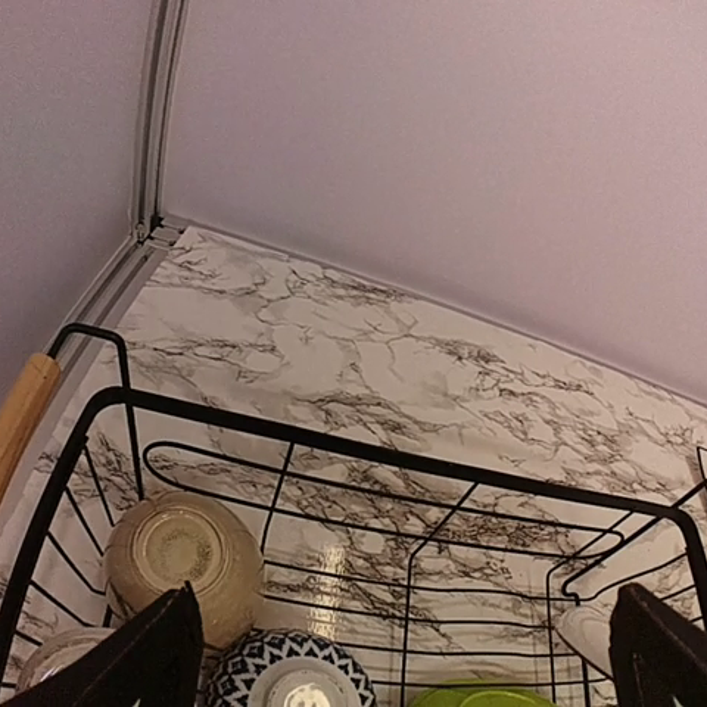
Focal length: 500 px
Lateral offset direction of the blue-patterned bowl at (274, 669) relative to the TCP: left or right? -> The answer is left.
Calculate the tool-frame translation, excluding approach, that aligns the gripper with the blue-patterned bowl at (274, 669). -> Move the gripper 75 mm left and 181 mm down.
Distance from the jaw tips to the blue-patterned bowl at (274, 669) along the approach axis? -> About 90 mm, forward only.
